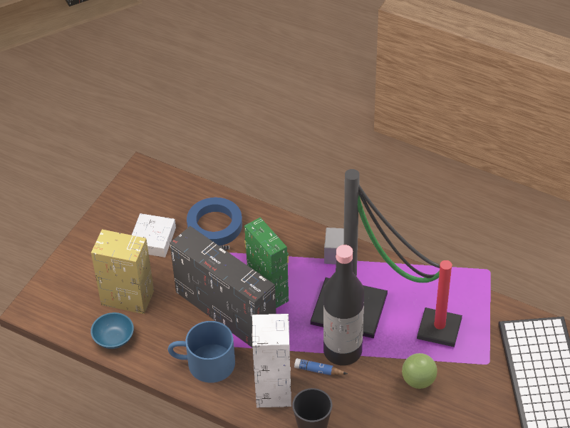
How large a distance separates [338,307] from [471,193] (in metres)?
1.653

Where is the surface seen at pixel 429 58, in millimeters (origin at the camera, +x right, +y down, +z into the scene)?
(411, -442, 4020)

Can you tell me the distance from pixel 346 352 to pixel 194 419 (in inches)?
42.07

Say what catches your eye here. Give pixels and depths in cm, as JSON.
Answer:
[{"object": "bowl", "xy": [112, 330], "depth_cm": 280.6}, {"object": "marker", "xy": [317, 367], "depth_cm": 272.2}]

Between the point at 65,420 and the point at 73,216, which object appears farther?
the point at 73,216

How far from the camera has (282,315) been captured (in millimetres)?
2577

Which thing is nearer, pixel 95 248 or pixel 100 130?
pixel 95 248

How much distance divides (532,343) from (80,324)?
0.890 m

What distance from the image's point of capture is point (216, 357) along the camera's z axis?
9.051 ft

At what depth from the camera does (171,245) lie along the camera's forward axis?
2755mm

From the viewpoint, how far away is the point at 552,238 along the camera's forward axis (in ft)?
13.327

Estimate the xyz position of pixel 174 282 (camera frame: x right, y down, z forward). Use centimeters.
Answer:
(-22.6, 13.9, 288.9)

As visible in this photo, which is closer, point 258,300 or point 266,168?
point 258,300

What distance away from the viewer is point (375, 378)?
2724 millimetres

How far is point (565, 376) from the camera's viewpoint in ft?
8.861

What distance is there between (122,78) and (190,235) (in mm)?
1869

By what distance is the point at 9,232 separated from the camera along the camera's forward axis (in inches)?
162.15

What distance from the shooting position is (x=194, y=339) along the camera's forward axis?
8.998ft
